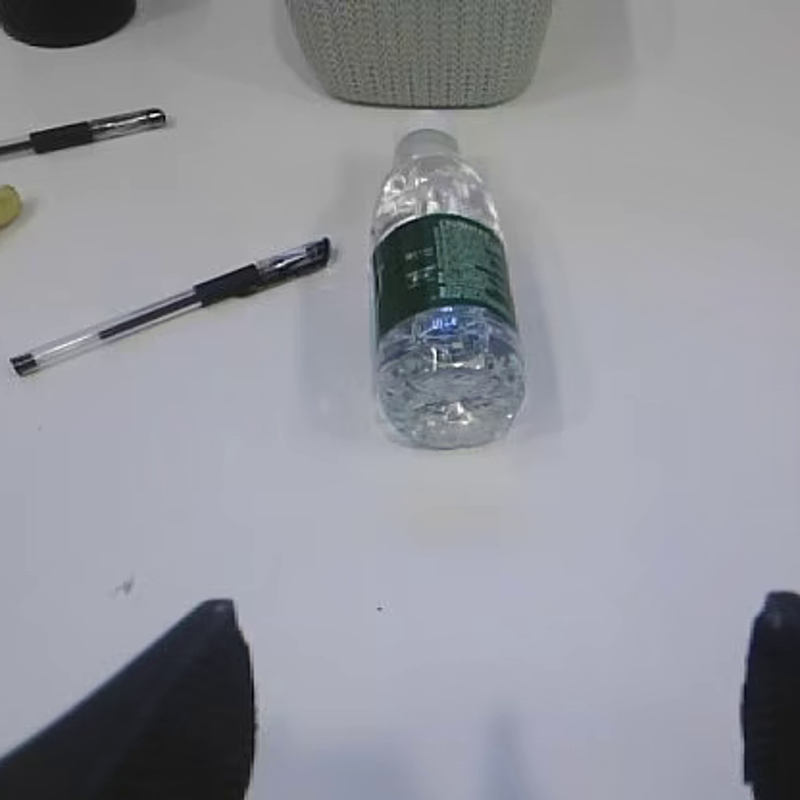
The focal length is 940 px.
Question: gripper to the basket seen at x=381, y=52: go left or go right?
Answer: left

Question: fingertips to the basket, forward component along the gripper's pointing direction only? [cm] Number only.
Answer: 43.4

